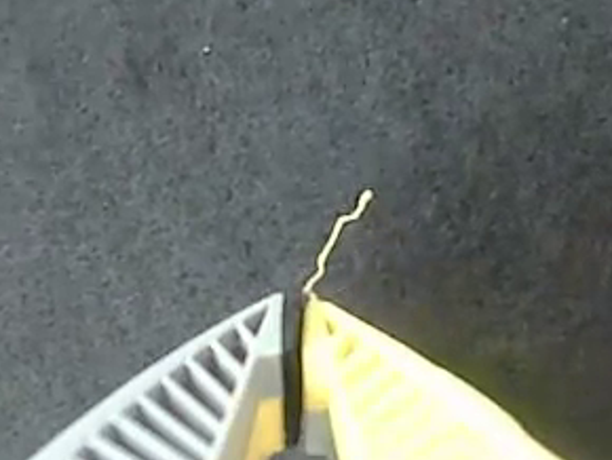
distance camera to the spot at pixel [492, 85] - 13.4 centimetres
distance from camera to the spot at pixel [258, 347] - 11.6 centimetres
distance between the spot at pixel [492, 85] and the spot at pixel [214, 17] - 4.5 centimetres
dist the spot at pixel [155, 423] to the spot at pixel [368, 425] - 2.3 centimetres
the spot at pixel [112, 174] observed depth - 15.5 centimetres
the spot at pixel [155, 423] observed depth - 10.3 centimetres
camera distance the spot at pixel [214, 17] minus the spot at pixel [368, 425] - 4.4 centimetres
